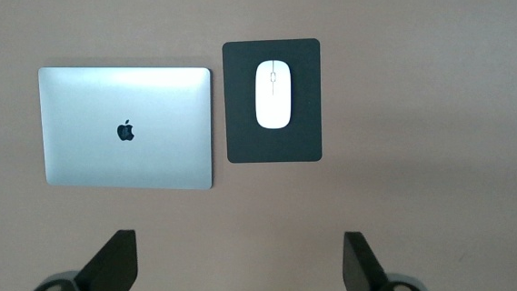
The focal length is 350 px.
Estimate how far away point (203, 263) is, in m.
0.647
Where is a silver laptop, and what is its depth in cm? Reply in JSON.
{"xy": [124, 126], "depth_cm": 61.4}
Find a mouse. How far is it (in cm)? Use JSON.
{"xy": [273, 75], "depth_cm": 58.1}
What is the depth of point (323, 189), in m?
0.619
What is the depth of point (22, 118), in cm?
63.1
